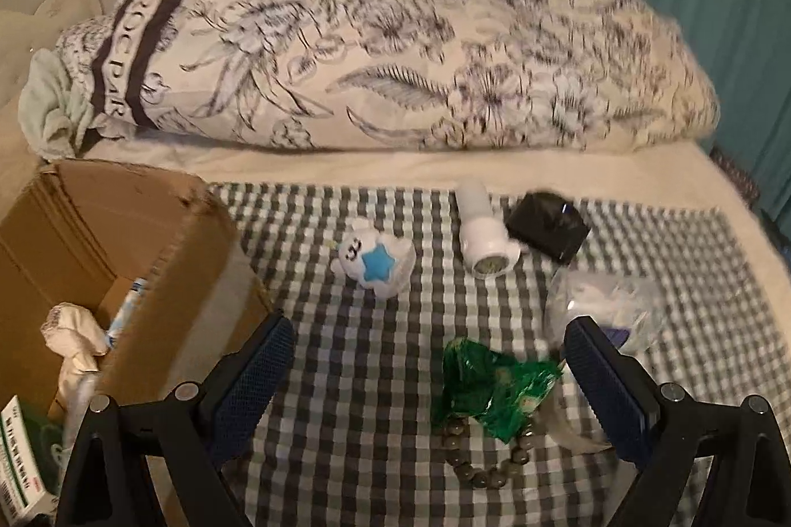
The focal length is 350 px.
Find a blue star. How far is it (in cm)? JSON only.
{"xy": [376, 261], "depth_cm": 26.7}
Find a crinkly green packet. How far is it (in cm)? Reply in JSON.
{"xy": [491, 387], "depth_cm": 19.9}
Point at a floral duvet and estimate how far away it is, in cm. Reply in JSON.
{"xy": [373, 39], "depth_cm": 36.4}
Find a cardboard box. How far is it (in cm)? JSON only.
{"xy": [202, 284], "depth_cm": 13.8}
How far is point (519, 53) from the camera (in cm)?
40.7
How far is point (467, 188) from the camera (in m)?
0.348
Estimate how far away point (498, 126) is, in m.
0.404
